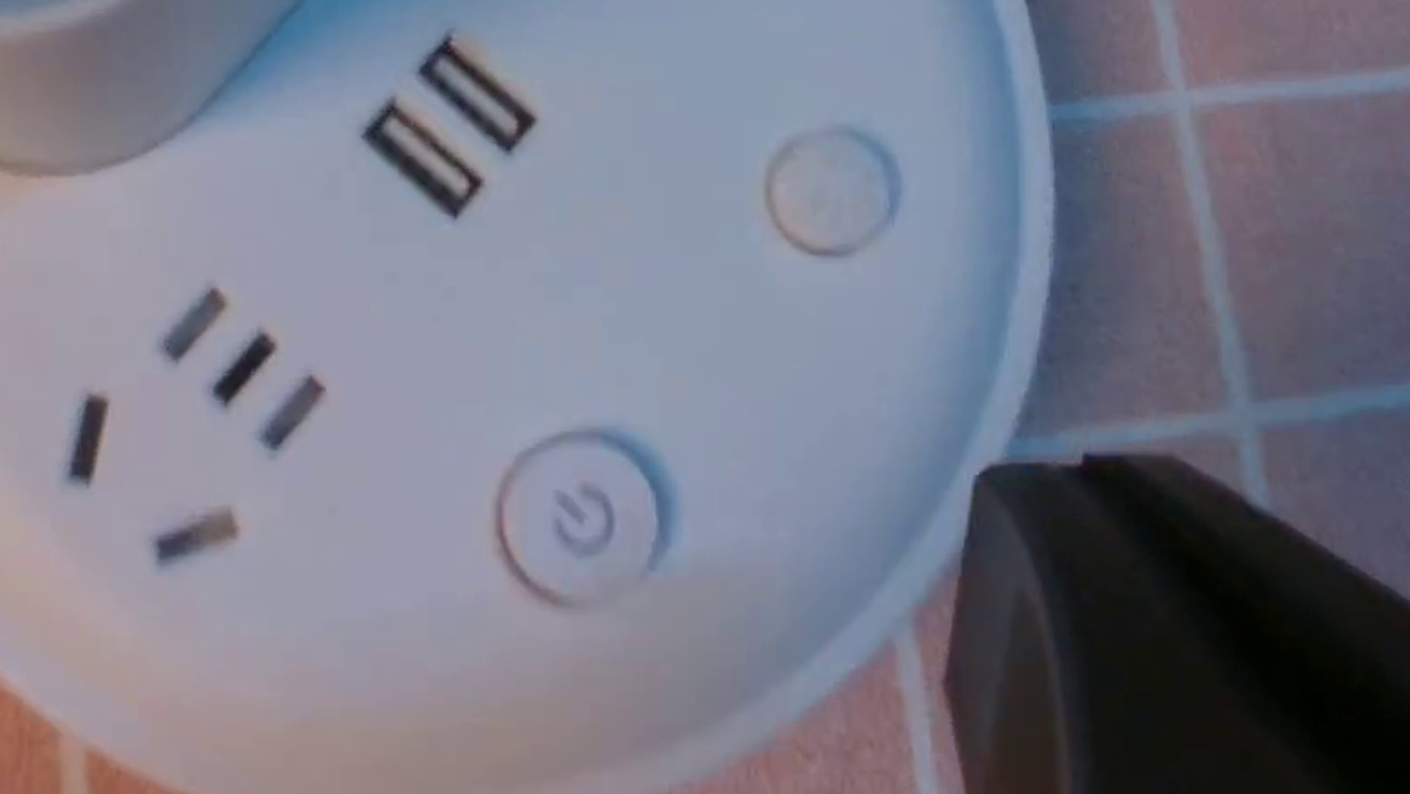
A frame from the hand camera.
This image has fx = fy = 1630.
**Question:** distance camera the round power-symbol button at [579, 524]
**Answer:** Somewhere near 0.15 m.

